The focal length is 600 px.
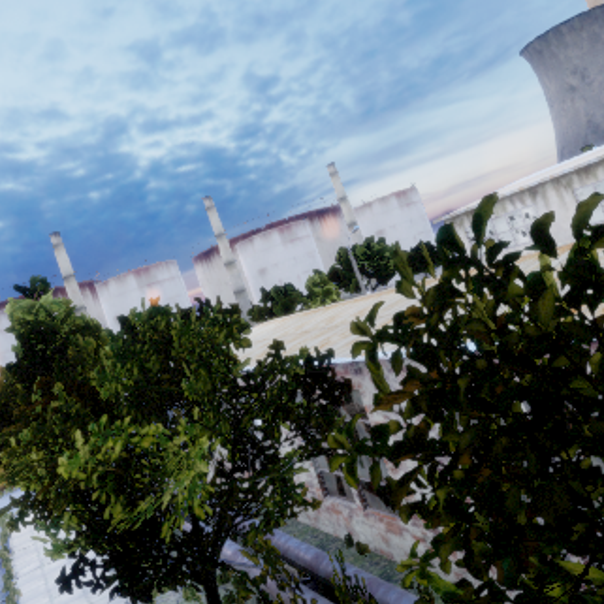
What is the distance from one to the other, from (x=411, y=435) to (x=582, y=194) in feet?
166

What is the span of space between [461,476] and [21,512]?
32.6 feet

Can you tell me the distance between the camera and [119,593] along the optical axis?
31.9ft

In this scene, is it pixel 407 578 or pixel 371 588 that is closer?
pixel 407 578

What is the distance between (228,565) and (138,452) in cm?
309

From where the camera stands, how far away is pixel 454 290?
7.34 ft

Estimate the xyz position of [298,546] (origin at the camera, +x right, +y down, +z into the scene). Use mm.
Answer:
(-185, 5642, 14379)

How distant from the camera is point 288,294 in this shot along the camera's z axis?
65916 mm

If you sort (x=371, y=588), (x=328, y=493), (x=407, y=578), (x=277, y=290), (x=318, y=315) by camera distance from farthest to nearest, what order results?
1. (x=277, y=290)
2. (x=318, y=315)
3. (x=328, y=493)
4. (x=371, y=588)
5. (x=407, y=578)

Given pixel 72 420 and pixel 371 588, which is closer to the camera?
pixel 72 420

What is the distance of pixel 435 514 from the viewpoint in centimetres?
245

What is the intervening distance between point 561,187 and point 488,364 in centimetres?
3482

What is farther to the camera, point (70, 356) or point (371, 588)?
point (70, 356)

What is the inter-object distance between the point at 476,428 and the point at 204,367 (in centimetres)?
644

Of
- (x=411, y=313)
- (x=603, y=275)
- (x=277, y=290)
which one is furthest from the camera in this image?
(x=277, y=290)

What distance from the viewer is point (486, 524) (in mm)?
2346

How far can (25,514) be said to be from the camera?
1010 centimetres

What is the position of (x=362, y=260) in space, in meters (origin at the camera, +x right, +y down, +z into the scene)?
(6.61, -4.91, 71.60)

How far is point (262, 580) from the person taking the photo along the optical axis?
13.1 ft

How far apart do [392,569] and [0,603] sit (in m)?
14.1

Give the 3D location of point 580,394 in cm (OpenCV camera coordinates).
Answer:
(88, 29, 209)

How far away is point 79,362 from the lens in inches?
818

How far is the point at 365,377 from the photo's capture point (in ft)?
45.0
